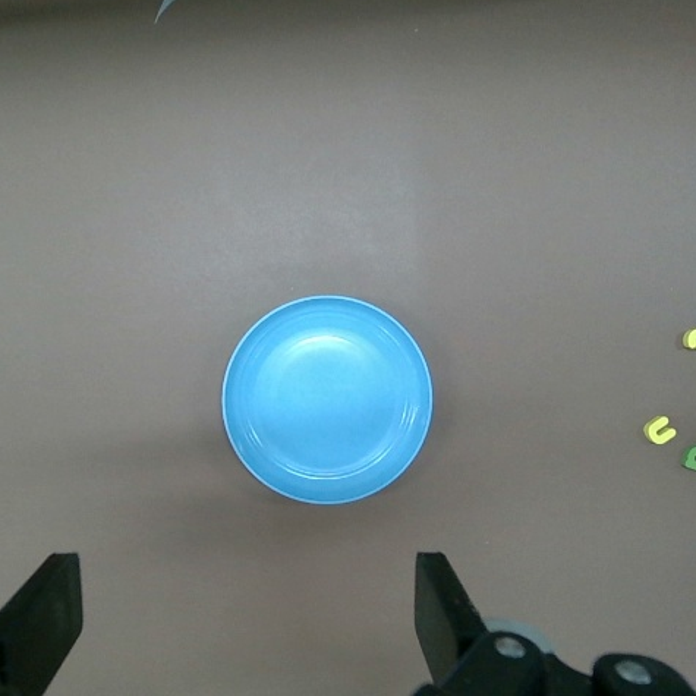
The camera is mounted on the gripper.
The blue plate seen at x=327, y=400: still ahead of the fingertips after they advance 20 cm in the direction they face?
Yes
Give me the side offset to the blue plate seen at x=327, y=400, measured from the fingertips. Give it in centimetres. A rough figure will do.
5 cm to the right
